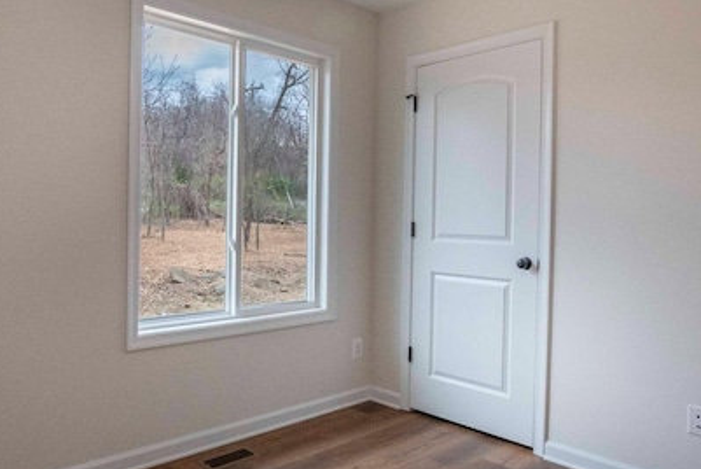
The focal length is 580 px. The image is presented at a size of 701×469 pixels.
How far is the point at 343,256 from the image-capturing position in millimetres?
3497

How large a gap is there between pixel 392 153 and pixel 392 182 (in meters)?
0.18

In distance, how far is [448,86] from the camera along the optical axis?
130 inches

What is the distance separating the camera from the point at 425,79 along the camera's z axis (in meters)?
3.40

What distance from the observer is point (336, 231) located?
11.3ft

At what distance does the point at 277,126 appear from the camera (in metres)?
3.21

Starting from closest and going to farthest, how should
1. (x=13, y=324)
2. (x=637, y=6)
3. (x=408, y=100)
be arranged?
1. (x=13, y=324)
2. (x=637, y=6)
3. (x=408, y=100)

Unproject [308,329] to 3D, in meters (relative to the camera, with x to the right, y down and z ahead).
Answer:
(-0.25, 0.54, 3.32)

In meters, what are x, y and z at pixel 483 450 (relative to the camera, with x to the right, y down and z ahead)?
(0.65, 1.07, 2.97)

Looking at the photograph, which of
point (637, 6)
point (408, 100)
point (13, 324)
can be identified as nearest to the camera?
point (13, 324)

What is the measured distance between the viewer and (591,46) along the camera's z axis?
9.02ft

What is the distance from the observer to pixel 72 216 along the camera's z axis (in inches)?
91.3

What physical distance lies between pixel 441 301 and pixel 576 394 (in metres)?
0.85

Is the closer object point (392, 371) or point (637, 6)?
point (637, 6)

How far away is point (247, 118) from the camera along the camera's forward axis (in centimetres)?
306

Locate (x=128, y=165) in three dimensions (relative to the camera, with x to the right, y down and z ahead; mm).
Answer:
(-979, -304, 2485)

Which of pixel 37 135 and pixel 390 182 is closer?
pixel 37 135

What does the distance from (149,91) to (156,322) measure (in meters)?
1.09

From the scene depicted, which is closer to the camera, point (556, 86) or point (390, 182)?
point (556, 86)

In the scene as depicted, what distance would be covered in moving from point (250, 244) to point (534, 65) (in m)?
1.71

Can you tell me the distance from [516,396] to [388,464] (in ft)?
2.50

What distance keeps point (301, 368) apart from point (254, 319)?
460 mm

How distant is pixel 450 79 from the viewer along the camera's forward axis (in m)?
3.28
